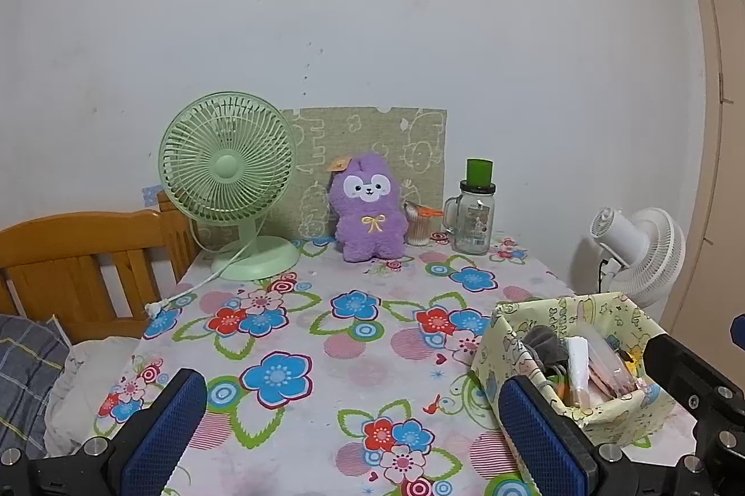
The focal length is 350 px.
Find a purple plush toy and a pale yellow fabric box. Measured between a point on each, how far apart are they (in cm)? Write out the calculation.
Purple plush toy: pixel (364, 195), depth ≈ 65.5 cm
Pale yellow fabric box: pixel (625, 420), depth ≈ 20.7 cm
Difference in the image plane ≈ 33.6 cm
Depth difference = 65.5 − 20.7 = 44.8 cm
Distance = √(difference in the image plane² + depth difference²) = √(33.6² + 44.8²) = 56.0 cm
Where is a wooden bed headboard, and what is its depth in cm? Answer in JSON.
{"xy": [48, 260], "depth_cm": 68.3}
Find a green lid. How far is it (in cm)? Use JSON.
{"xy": [478, 169], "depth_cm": 62.1}
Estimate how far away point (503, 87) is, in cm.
67.6
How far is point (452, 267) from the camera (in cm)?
63.9
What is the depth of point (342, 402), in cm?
35.7
